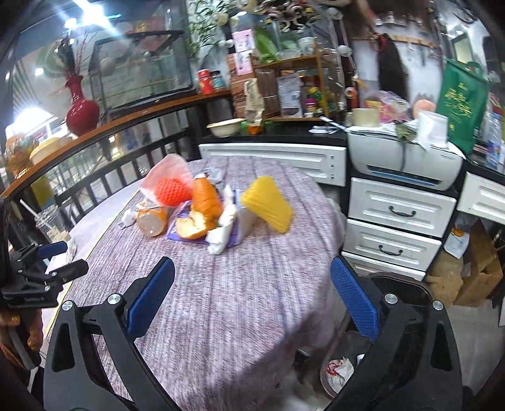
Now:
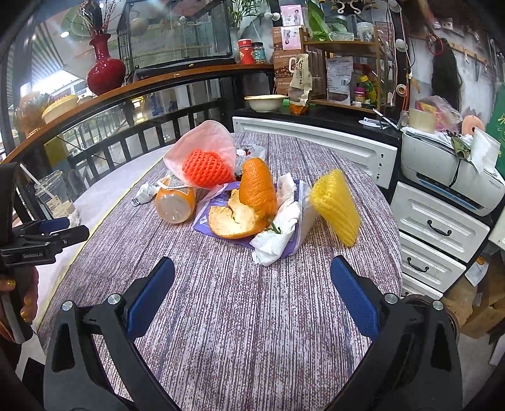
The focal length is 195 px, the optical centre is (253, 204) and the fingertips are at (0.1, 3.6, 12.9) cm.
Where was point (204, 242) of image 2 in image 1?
[175, 246]
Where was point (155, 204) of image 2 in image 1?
[137, 225]
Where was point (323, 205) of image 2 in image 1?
[248, 202]
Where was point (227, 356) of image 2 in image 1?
[190, 317]
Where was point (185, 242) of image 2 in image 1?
[161, 248]
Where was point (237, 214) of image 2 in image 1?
[197, 222]
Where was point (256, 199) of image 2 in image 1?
[203, 206]
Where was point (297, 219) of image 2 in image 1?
[234, 216]
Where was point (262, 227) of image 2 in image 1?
[212, 226]
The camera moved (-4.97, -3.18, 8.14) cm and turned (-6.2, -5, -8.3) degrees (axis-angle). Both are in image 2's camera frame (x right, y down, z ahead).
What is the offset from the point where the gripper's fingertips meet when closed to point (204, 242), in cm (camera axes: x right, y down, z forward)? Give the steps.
Match in image 1: (175, 246)
Lens distortion: small
With the camera's turn undone = (175, 246) rotated by (6.2, 5, 8.3) degrees = (192, 214)
Shift in y = 214 − 242 = -28 px
Pixels from centre = 214 − 204 = 10 px
Depth = (focal length × move down − pixels from centre × move ahead) ÷ shift = (195 × (-3.18) − 10 × 8.14) ÷ (-28) = (-620.1 − 81.4) ÷ (-28) = -701.5 ÷ (-28) = 25.1 cm
Right of the camera ≈ -6.5 cm
Down from the camera ≈ 5.0 cm
Offset = (right, down, depth) − fingertips = (-6.5, 5.0, 25.1) − (0.1, 3.6, 12.9) = (-6.6, 1.4, 12.2) cm
Between the fingers? no
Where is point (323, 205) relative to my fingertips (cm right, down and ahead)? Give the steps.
Match in image 1: (248, 202)
Lens distortion: small
With the camera's turn undone = (248, 202) rotated by (6.2, 5, 8.3) degrees = (267, 181)
Shift in x = 267 − 323 = -56 px
Pixels from centre = 267 − 253 = 14 px
Depth = (focal length × move right − pixels from centre × move ahead) ÷ shift = (195 × (-4.97) − 14 × 8.14) ÷ (-56) = (-969.15 − 113.96) ÷ (-56) = -1083.11 ÷ (-56) = 19.3 cm
Right of the camera ≈ 7.2 cm
Down from the camera ≈ 0.0 cm
Offset = (right, down, depth) − fingertips = (7.2, 0.0, 19.3) − (0.1, 3.6, 12.9) = (7.1, -3.6, 6.4) cm
Between the fingers? no
